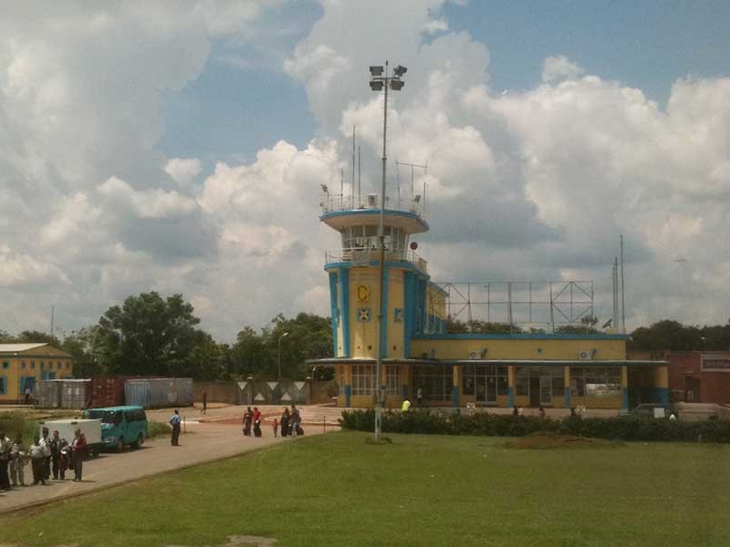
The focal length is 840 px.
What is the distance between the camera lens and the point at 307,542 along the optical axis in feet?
49.5

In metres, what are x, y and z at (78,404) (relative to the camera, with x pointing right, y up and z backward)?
(-20.84, -9.51, -60.81)

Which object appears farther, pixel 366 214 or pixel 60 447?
pixel 366 214

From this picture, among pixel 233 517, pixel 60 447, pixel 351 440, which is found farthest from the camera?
pixel 351 440

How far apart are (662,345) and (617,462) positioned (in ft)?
62.9

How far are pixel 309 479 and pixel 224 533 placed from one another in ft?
28.2

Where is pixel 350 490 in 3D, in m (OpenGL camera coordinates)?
(-0.37, -5.74, -22.15)

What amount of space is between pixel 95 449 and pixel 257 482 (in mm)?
10700

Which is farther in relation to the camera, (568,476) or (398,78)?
(398,78)

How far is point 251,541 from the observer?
50.6 feet

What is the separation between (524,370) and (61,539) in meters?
50.4

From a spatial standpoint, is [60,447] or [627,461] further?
[627,461]

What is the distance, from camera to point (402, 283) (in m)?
62.0

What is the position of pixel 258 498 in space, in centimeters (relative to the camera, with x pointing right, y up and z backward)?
(-262, -554, -2067)

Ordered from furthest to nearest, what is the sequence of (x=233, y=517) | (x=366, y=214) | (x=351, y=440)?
(x=366, y=214) > (x=351, y=440) > (x=233, y=517)

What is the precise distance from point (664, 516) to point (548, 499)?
10.7ft

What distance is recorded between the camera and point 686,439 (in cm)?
3908

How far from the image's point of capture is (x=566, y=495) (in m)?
21.8

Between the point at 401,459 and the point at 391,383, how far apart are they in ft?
103

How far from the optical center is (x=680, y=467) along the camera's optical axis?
28504 mm

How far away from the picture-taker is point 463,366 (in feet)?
207

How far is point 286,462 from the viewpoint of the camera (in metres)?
29.1

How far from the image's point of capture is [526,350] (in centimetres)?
6313
